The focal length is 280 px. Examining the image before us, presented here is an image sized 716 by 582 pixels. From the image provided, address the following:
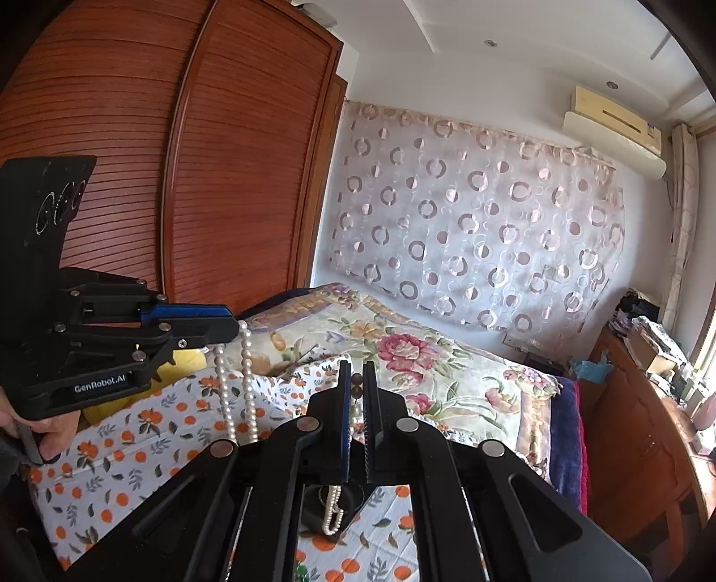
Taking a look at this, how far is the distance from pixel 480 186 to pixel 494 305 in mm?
863

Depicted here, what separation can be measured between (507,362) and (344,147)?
6.575 ft

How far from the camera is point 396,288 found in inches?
86.79

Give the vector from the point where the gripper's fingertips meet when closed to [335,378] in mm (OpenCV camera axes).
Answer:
(-70, 213, 742)

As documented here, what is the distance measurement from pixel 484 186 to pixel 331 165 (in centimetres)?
126.9

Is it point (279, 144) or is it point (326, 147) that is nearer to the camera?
point (279, 144)

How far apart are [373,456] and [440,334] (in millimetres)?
1343

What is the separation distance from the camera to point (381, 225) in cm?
211.9

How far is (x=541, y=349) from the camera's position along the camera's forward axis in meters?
1.715

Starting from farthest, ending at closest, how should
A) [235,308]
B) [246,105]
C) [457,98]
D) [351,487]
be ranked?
[457,98]
[235,308]
[246,105]
[351,487]

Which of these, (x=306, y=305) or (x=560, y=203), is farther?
(x=560, y=203)

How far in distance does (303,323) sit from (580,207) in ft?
6.308

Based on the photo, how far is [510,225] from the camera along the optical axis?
1.656 m

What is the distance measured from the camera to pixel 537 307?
168.7cm

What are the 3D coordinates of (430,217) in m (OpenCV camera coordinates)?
(0.542, -0.621, 1.920)

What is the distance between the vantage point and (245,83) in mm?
702

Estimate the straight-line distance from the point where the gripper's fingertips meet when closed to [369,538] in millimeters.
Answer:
280

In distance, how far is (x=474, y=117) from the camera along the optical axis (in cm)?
155.4

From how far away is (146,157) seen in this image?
569 millimetres

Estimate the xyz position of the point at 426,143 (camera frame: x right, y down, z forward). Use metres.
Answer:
(0.520, -1.175, 1.763)

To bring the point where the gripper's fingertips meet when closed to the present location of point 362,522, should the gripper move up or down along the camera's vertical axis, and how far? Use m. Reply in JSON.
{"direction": "down", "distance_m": 0.243}

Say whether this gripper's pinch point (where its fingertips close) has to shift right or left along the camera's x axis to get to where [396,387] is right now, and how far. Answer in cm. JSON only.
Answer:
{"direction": "right", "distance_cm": 14.1}

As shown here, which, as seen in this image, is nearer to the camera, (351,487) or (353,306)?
(351,487)

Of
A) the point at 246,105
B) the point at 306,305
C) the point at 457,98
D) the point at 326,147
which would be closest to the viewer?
the point at 246,105

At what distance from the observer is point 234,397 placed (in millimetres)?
427

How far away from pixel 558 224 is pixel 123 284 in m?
2.104

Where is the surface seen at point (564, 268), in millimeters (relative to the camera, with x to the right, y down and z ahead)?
(1454, -233, 1518)
